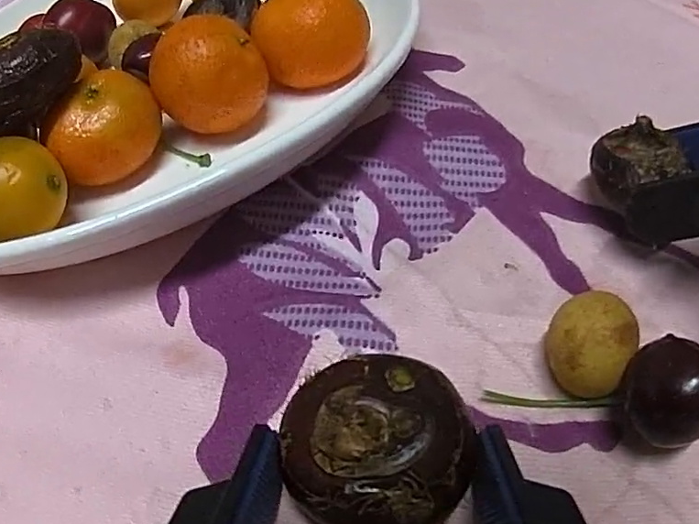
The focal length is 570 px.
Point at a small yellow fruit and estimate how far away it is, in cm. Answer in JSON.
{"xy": [592, 343], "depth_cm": 12.4}
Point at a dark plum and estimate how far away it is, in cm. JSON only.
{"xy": [674, 392], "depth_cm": 10.9}
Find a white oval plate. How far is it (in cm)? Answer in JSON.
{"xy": [292, 158], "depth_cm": 15.5}
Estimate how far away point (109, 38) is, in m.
0.213
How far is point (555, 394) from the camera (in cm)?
13.7
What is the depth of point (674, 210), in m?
0.138
